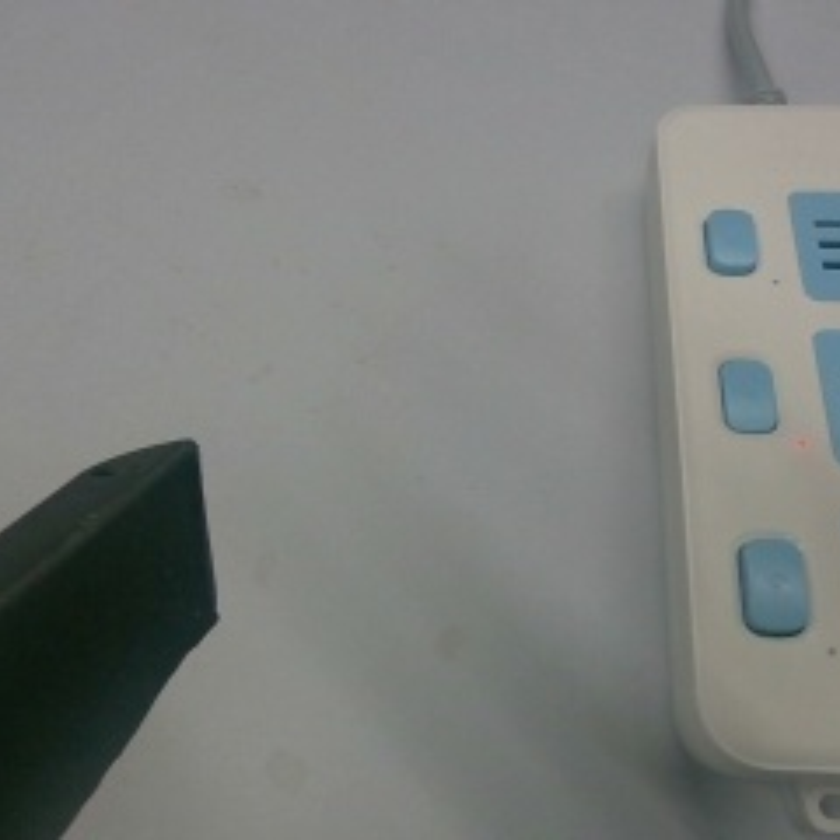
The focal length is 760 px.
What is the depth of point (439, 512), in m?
0.186
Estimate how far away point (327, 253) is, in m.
0.226
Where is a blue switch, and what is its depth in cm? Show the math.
Location: (775, 575)
Edge pixels: (773, 540), (773, 635)
Apparent size = 635 − 540 = 95 px
Real size ≈ 1.8 cm
Depth = focal length × real size / apparent size = 760 × 1.8 / 95 = 14.4 cm
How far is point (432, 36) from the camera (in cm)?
27.2
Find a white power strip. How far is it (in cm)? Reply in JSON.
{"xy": [827, 369], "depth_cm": 16.7}
